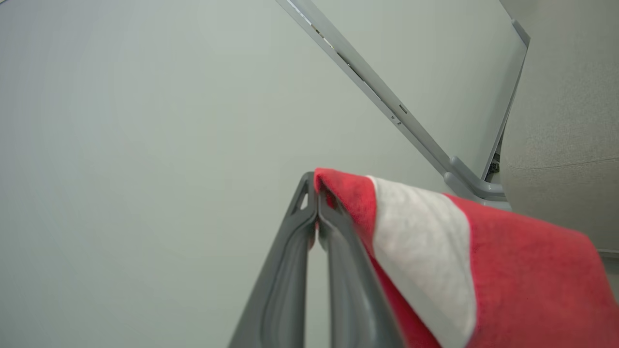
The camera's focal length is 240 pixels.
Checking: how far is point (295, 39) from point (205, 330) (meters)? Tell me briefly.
Taking depth into account, point (295, 39) and point (205, 330) are 0.664m apart.

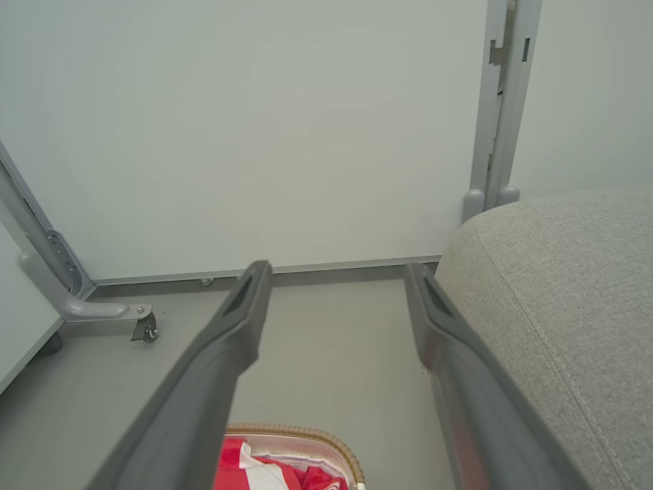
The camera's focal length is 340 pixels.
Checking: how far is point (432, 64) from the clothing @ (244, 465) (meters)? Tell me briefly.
Taking depth into account, point (432, 64) and the clothing @ (244, 465) are 0.661m apart.

